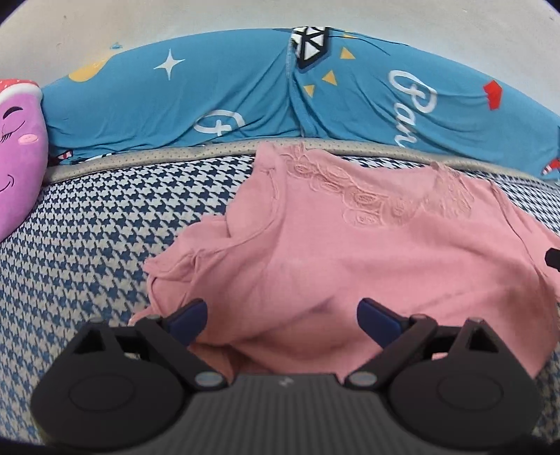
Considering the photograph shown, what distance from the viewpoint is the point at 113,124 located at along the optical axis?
316 mm

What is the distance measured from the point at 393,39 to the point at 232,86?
28.3 centimetres

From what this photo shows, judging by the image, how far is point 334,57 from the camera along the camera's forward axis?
280mm

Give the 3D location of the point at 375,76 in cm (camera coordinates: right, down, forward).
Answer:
(12.2, -22.5, 28.9)

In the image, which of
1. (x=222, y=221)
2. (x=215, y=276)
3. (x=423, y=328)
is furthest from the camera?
(x=222, y=221)

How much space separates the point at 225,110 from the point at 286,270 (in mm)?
247

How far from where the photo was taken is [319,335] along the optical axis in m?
0.174

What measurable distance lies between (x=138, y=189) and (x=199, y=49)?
8.30 inches

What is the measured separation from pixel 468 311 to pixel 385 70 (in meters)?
0.316

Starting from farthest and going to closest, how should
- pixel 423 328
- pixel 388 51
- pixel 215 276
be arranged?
pixel 388 51 > pixel 215 276 > pixel 423 328

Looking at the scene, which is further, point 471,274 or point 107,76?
point 107,76

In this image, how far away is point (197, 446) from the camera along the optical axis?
0.116ft

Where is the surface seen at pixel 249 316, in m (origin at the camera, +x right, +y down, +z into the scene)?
(-0.024, 0.051, 0.170)

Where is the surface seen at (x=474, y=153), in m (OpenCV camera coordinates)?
(0.319, -0.147, 0.336)

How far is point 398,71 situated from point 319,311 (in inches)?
13.09

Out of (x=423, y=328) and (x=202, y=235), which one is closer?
(x=423, y=328)

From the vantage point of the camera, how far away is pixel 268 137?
0.336m

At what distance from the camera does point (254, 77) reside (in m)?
0.294

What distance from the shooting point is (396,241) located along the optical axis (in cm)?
23.4

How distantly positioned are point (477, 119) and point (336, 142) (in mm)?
257

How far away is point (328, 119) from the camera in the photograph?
325 mm

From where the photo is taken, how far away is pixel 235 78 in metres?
0.294

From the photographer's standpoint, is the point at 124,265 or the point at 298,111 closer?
the point at 124,265
